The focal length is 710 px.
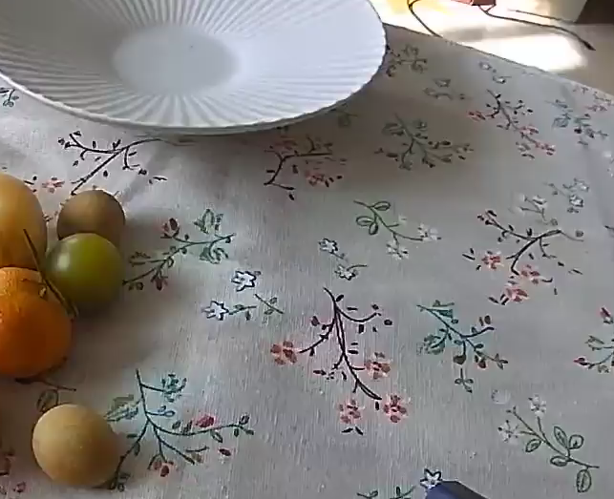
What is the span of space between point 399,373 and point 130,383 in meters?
0.098

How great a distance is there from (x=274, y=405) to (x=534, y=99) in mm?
283

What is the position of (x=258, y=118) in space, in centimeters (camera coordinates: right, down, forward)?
(-1.9, -5.5, 29.4)

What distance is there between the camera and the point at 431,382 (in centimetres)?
26.0

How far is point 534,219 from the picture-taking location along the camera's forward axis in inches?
13.53

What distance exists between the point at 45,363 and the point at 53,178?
0.108 m

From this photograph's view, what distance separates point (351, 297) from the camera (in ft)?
0.907

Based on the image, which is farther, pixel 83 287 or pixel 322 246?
pixel 322 246

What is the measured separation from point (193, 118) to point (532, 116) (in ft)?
0.723

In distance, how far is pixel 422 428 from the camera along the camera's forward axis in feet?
0.806

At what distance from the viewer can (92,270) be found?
0.792 ft

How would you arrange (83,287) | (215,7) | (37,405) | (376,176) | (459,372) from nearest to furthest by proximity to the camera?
(37,405) → (83,287) → (459,372) → (376,176) → (215,7)

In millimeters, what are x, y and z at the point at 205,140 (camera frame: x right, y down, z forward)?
(-45, -50, 318)

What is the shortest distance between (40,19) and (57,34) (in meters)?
0.014

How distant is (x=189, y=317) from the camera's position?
0.832 feet

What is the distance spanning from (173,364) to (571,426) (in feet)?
0.509

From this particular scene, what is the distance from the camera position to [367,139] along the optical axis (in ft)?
1.178

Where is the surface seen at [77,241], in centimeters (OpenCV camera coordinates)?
(-8.1, -0.3, 24.3)

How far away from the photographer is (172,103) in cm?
32.5

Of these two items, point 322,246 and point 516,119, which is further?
point 516,119

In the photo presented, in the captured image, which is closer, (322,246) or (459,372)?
(459,372)

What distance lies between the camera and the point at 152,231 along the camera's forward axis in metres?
0.281

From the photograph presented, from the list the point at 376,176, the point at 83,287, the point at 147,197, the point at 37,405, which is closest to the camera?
the point at 37,405
